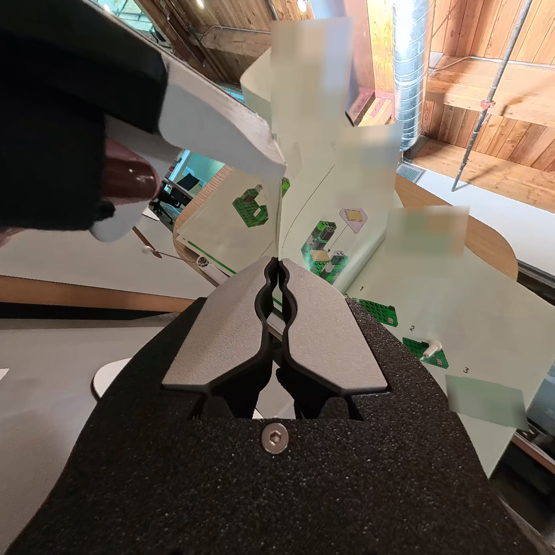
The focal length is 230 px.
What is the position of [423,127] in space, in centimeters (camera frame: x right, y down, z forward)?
(211.3, -217.1, 336.7)

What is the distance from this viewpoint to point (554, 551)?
7.498 ft

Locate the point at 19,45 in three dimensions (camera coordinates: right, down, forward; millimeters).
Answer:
(-38, -35, 35)

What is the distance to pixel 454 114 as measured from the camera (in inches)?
114.21

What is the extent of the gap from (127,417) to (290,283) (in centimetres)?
7.0

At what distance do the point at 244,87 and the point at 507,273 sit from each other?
0.298 meters

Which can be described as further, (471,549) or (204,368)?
(204,368)

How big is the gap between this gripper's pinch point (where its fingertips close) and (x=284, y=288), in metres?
0.044

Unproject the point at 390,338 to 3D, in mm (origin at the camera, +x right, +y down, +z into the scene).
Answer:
(38, 20, 78)

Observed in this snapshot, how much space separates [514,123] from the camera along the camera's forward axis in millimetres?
2542

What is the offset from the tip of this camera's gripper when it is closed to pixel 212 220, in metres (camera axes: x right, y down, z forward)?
(-0.074, -0.054, 0.120)

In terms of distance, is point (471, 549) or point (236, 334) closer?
point (471, 549)

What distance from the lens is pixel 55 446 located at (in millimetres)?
182

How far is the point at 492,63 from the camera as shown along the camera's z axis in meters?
2.178

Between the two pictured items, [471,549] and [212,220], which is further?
[212,220]

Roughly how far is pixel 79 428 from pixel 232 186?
27.8 centimetres

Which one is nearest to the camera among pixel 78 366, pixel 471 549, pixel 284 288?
pixel 471 549

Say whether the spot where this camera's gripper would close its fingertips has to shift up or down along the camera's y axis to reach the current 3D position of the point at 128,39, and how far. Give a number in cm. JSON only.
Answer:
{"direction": "up", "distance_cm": 3.2}

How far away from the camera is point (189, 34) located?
15.271 feet

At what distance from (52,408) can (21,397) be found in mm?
24

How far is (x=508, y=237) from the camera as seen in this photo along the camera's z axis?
290.8cm

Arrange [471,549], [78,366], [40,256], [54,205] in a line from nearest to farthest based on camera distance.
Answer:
[471,549], [54,205], [78,366], [40,256]

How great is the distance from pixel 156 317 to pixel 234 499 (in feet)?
1.346

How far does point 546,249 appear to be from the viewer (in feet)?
8.948

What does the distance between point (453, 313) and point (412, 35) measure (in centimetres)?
238.1

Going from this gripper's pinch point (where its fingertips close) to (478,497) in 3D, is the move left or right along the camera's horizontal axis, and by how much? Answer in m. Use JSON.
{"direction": "right", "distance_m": 0.038}

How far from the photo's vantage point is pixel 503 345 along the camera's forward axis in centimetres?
22.4
